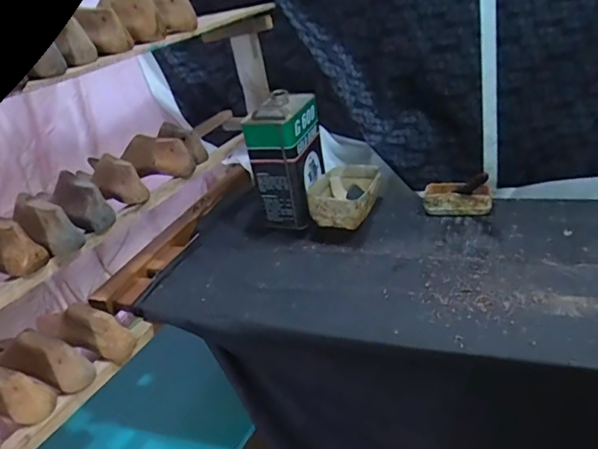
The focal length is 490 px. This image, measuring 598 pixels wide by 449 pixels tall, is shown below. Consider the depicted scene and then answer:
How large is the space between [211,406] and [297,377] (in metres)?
0.211

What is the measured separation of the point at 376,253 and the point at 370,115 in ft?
1.368

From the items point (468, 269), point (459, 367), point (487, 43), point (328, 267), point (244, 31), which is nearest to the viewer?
point (459, 367)

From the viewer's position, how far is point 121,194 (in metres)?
0.799

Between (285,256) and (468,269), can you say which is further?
(285,256)

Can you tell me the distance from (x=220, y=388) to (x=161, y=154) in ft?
1.483

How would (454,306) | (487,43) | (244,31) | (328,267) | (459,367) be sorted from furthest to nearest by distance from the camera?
(244,31), (487,43), (328,267), (454,306), (459,367)

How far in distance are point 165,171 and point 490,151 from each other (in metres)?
0.719

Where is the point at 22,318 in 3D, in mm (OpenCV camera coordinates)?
(-590, 200, 1041)

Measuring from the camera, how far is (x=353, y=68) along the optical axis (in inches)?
47.11

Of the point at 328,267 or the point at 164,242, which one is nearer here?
the point at 328,267

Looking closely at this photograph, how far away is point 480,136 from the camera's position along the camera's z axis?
110.0 centimetres

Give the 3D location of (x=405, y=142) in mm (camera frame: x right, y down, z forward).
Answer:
(256, -197, 1163)

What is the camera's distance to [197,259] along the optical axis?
96.4 cm

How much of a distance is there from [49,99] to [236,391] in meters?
0.898

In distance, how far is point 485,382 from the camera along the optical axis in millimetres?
657

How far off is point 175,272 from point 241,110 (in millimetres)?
557

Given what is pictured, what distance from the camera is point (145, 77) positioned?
1.388m

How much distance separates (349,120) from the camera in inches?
47.07

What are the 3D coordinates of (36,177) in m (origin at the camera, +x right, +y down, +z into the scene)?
(-0.634, -0.114, 1.176)

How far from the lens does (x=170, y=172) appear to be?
0.903m

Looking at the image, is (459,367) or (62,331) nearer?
(459,367)

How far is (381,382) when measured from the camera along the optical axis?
2.407 feet
